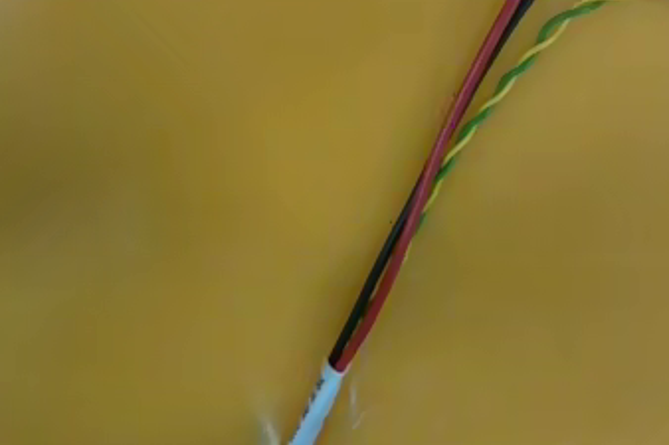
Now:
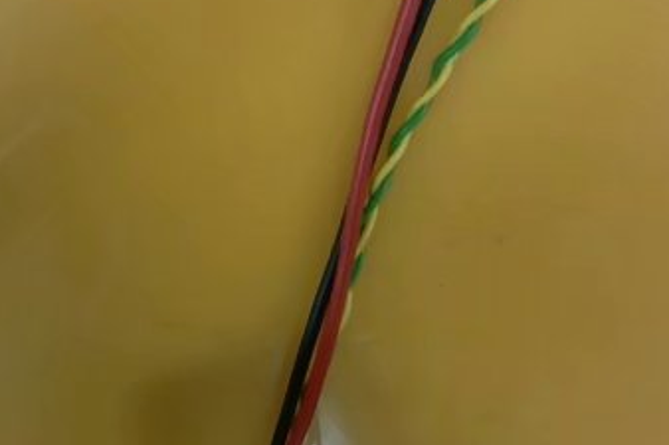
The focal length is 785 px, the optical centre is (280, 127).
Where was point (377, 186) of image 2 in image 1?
[445, 163]
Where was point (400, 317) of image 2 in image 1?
[446, 263]
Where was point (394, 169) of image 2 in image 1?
[461, 151]
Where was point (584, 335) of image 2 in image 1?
[577, 294]
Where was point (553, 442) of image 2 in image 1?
[542, 374]
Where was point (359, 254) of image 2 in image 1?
[424, 211]
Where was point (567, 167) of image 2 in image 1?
[582, 166]
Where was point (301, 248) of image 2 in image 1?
[383, 201]
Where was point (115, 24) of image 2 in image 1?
[282, 22]
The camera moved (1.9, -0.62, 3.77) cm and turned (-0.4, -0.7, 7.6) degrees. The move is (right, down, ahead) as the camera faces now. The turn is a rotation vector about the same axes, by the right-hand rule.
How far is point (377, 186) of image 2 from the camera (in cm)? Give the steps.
Same point in image 1: (445, 163)
Lens distortion: small
With the camera's turn undone = (445, 163) rotated by (0.4, 0.7, -7.6) degrees = (458, 135)
Shift in x = 458 - 377 = 81 px
Pixels from centre = 458 - 280 = 178 px
Depth = (focal length * move right - pixels from centre * move ahead) / shift = (785 * 1.9 - 178 * 3.77) / 81 = (1491.5 - 671.06) / 81 = 820.44 / 81 = 10.1 cm
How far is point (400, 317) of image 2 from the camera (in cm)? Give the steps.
Same point in image 1: (446, 263)
Lens distortion: small
With the camera's turn undone = (446, 263) rotated by (0.4, 0.7, -7.6) degrees = (472, 234)
Shift in y = 234 - 317 = -83 px
Pixels from centre = 234 - 127 = 107 px
Depth = (focal length * move down - pixels from centre * move ahead) / shift = (785 * (-0.62) - 107 * 3.77) / (-83) = (-486.7 - 403.39) / (-83) = -890.09 / (-83) = 10.7 cm
